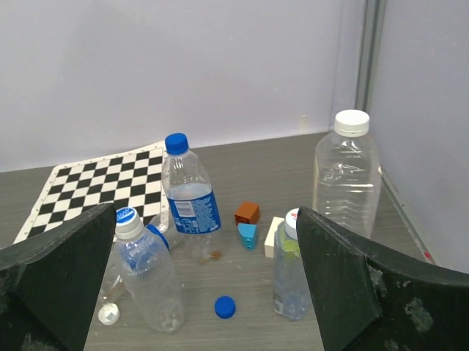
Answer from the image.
how far forward along the tool axis is the bottle at <346, 166> relative to the finger tips
[cm] Round it. Write numbers in words.
eighteen centimetres

Question for the scene: gripper goes 10 centimetres ahead in its facing direction — is the white cap at <351, 126> still beyond it? Return a boolean.
true

L/R offset to the white cap at <351, 126> from the tips, in cm? Round it. Write numbers in words.
right: seventeen centimetres

The blue cap at <176, 142> — how far ahead of the fingertips along the approach axis, in cm? Round it. Write numbers in words.
twenty-one centimetres

How far do the fingertips need to slide left or right to match up with the bottle at <346, 166>, in cm? Round it. Write numbers in words.
right: eighteen centimetres

Sideways adjustment for the blue cap at <176, 142>, in cm? Round it. Write numbers in words.
left: four centimetres

